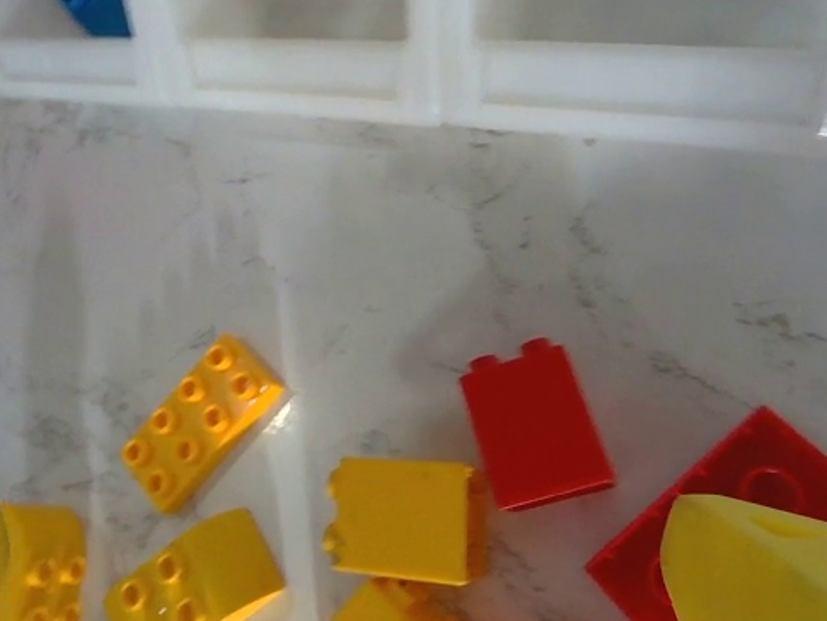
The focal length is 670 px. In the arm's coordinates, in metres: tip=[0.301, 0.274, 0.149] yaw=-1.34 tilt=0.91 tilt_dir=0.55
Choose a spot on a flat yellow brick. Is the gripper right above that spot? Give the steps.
Flat yellow brick: at (198, 422)
Spot straight below the gripper: (489, 547)
Offset right in the picture ≈ -0.104 m
Offset up in the picture ≈ 0.043 m
Picture right, in the arm's axes = (cos(yaw), sin(yaw)) = (cos(-1.34), sin(-1.34)) = (0.229, -0.973)
Picture up, in the arm's axes = (-sin(yaw), cos(yaw)) = (0.973, 0.229)
Move = offset right × picture right + offset up × picture up = -0.104 × (0.229, -0.973) + 0.043 × (0.973, 0.229) = (0.018, 0.111) m
New position = tip + move = (0.301, 0.274) + (0.018, 0.111) = (0.319, 0.385) m
Length of the move = √(0.018² + 0.111²) = 0.112 m
Lined up (within 0.02 m)? 0.112 ≥ 0.02, so no
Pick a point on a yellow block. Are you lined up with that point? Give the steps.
Yellow block: at (403, 521)
Spot straight below the gripper: (489, 547)
Offset right in the picture ≈ -0.020 m
Offset up in the picture ≈ 0.006 m
Picture right, in the arm's axes = (cos(yaw), sin(yaw)) = (cos(-1.34), sin(-1.34)) = (0.229, -0.973)
Picture up, in the arm's axes = (-sin(yaw), cos(yaw)) = (0.973, 0.229)
Move = offset right × picture right + offset up × picture up = -0.020 × (0.229, -0.973) + 0.006 × (0.973, 0.229) = (0.001, 0.021) m
New position = tip + move = (0.301, 0.274) + (0.001, 0.021) = (0.302, 0.295) m
Length of the move = √(0.001² + 0.021²) = 0.021 m
Lined up (within 0.02 m)? 0.021 ≥ 0.02, so no
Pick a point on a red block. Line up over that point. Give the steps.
Red block: at (534, 425)
Spot straight below the gripper: (489, 547)
Offset right in the picture ≈ 0.018 m
Offset up in the picture ≈ 0.031 m
Picture right, in the arm's axes = (cos(yaw), sin(yaw)) = (cos(-1.34), sin(-1.34)) = (0.229, -0.973)
Picture up, in the arm's axes = (-sin(yaw), cos(yaw)) = (0.973, 0.229)
Move = offset right × picture right + offset up × picture up = 0.018 × (0.229, -0.973) + 0.031 × (0.973, 0.229) = (0.034, -0.010) m
New position = tip + move = (0.301, 0.274) + (0.034, -0.010) = (0.335, 0.264) m
Length of the move = √(0.034² + (-0.010)²) = 0.035 m
Lined up to begin with (within 0.02 m)? 0.035 ≥ 0.02, so no
